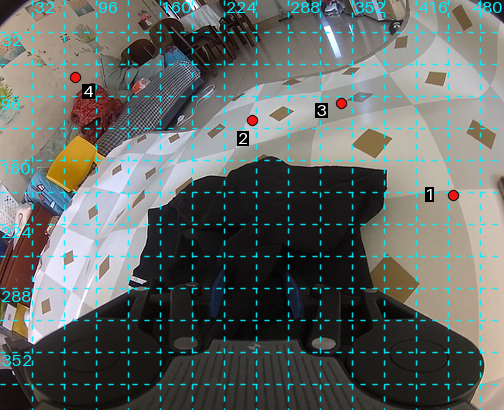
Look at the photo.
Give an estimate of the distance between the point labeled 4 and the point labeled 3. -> Around 2.242 metres, point to point.
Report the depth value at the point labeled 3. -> 0.405 metres, roughly.
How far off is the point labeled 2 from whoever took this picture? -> The camera is 0.507 metres from the point labeled 2.
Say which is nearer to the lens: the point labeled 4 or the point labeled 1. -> Should be the point labeled 1.
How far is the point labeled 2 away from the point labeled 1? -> About 0.442 metres.
